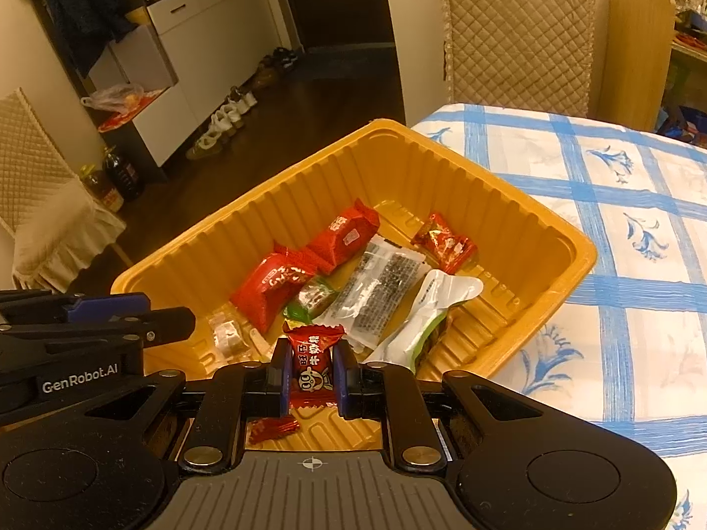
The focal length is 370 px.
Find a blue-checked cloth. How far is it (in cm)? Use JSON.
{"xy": [621, 358], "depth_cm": 18.8}
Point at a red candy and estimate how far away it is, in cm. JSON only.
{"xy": [350, 232], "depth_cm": 28.7}
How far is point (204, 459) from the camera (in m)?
0.055
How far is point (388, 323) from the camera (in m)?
0.250
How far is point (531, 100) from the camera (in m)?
0.846
